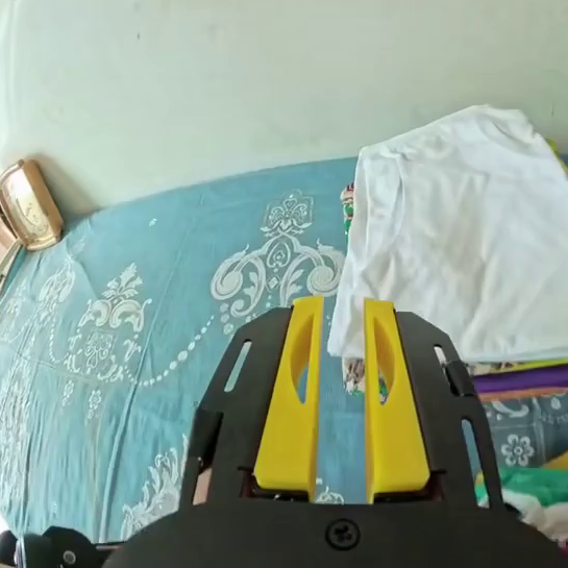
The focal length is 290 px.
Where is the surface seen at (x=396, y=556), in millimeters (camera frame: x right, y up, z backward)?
(17, -47, -34)

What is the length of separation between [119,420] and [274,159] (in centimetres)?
70.4

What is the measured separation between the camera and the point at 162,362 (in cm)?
49.6

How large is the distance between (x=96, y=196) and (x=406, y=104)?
111.7 cm

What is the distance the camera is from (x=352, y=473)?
286 millimetres

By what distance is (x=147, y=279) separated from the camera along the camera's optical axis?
655 mm

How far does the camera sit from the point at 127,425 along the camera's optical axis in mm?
441

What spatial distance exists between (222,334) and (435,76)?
2.211ft

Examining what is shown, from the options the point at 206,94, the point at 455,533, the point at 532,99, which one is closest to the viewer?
the point at 455,533

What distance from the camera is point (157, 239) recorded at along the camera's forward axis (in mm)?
745

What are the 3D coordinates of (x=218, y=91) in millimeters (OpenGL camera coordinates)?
(-181, 472, -642)

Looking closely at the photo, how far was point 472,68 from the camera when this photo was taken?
0.439 metres

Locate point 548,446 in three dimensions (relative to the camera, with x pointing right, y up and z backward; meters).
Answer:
(0.292, -0.183, -0.203)

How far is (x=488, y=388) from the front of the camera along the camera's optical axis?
0.223 metres

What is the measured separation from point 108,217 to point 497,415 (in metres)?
1.222

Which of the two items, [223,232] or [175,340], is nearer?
[175,340]

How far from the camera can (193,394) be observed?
1.414 feet

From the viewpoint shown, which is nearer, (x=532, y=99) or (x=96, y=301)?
(x=532, y=99)

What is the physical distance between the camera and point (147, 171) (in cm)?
89.0

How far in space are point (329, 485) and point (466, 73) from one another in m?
0.786

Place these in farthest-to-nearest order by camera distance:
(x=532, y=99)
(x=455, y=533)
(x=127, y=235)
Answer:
(x=127, y=235)
(x=532, y=99)
(x=455, y=533)

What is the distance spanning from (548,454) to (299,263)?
0.475 metres

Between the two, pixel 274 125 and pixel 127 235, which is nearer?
pixel 274 125
